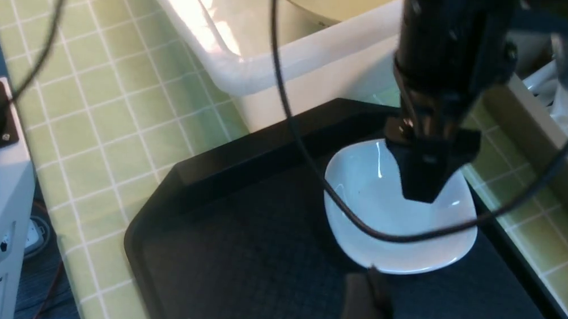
**Say the depth of point <454, 278>.**
44.4 cm.

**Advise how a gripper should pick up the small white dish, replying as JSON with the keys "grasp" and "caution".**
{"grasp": "pinch the rim with one finger inside and one outside", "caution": "keep clear of the cable hanging in front and grip gently, as the dish may be breakable"}

**Tell me if the tray near <263, 280> is beyond 81 cm from the camera.**
No.

**Guess how far point <206, 49> is from the lens.**
38.6 cm.

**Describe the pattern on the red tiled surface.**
The tiled surface is light green rather than red, with a grid of pale lines.

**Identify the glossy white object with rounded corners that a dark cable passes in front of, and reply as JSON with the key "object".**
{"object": "bowl"}

**distance from camera to point <234, 26>?**
59.1 cm.

